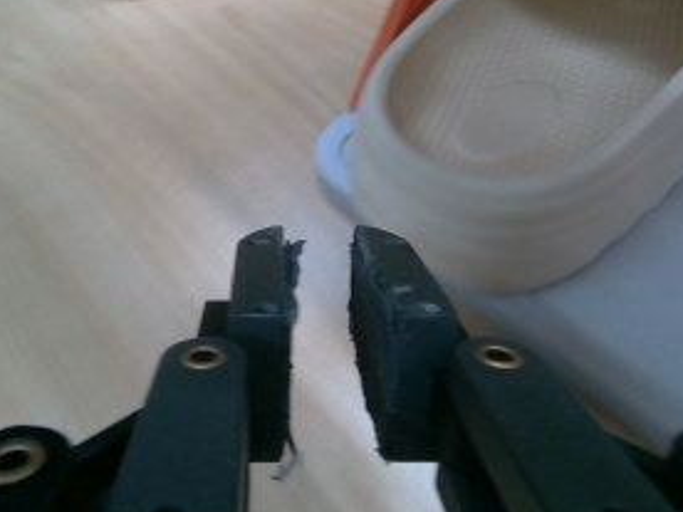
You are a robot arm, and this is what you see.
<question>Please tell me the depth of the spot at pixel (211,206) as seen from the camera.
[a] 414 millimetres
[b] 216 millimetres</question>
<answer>b</answer>
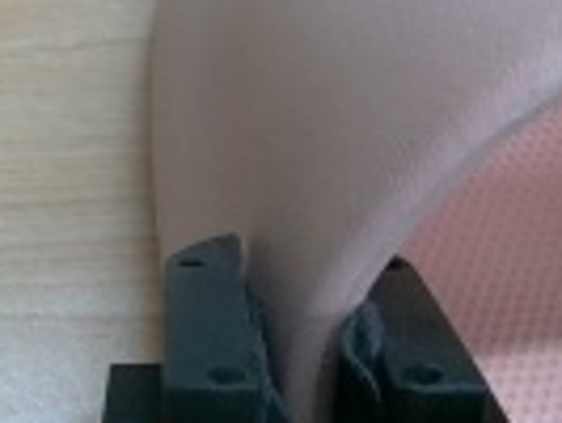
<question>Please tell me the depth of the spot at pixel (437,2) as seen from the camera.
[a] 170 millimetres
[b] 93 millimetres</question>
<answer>b</answer>
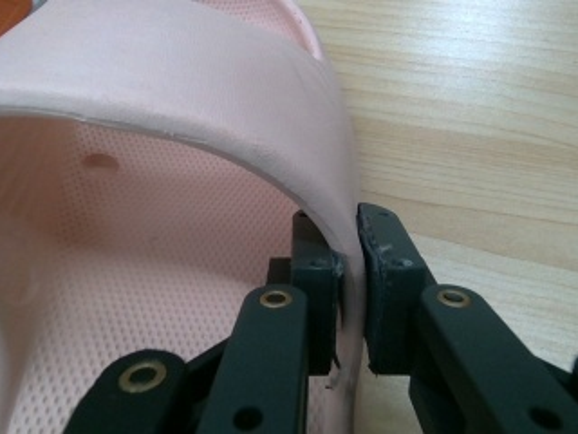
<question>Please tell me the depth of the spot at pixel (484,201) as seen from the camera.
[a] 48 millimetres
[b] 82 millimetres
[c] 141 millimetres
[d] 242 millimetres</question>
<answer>c</answer>
